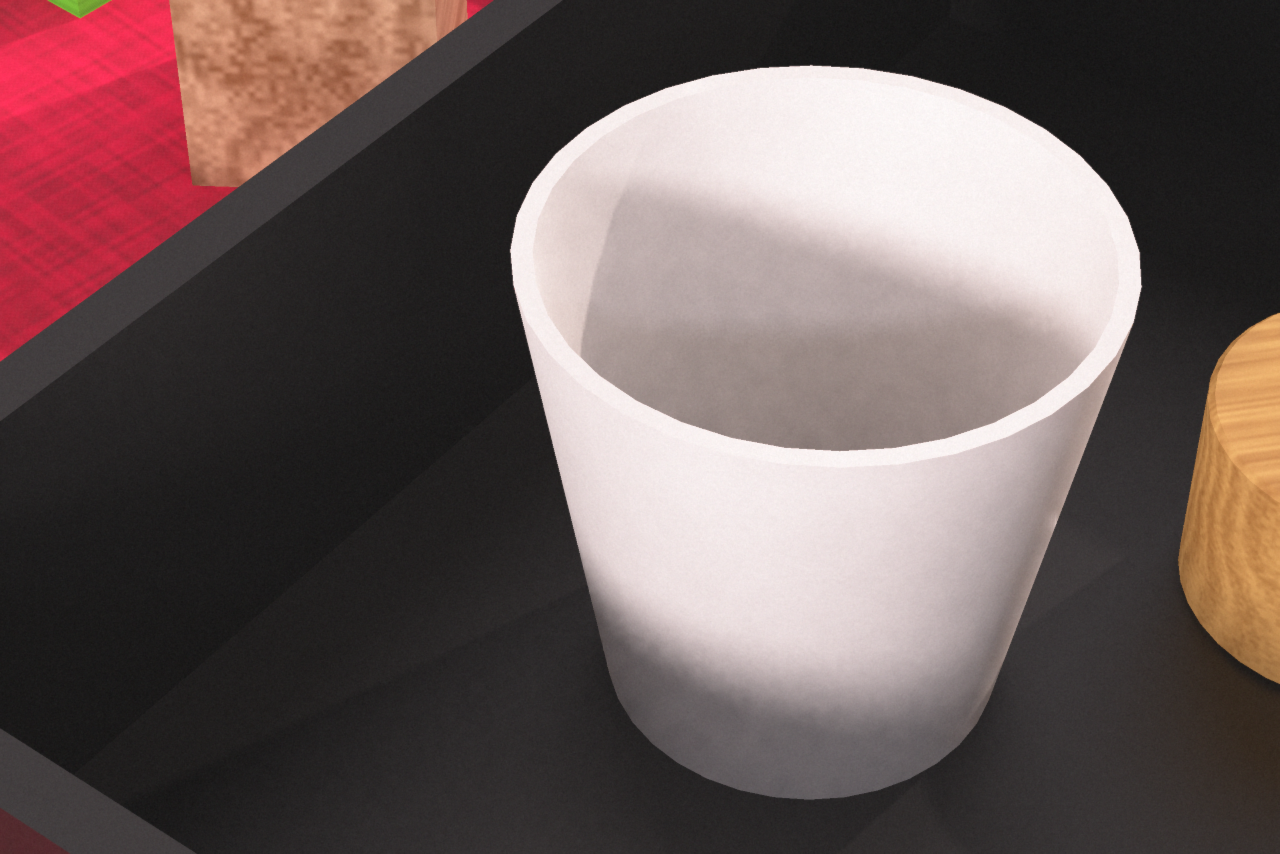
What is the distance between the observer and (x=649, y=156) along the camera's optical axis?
0.430 metres

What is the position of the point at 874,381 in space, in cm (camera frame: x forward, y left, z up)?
(45.8, -3.6, 0.7)

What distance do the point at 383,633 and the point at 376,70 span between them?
0.117m

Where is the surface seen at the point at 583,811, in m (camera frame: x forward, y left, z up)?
(0.433, 0.008, -0.057)

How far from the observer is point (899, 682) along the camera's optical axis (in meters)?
0.413

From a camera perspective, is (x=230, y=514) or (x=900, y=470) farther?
(x=230, y=514)

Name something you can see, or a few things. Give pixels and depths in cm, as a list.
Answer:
- cup [817,334]: 45.6 cm

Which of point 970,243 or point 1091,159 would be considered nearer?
point 970,243

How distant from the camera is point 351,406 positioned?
45.9 centimetres

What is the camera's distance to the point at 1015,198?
42.7cm

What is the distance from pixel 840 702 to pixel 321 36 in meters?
0.174

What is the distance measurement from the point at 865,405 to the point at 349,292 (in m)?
0.083

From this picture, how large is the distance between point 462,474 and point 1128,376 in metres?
0.116

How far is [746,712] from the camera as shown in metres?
0.419

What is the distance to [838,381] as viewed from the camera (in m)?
0.460

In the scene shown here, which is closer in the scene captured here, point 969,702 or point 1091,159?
point 969,702

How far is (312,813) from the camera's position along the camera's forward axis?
0.432 meters

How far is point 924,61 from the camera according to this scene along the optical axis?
0.571 meters
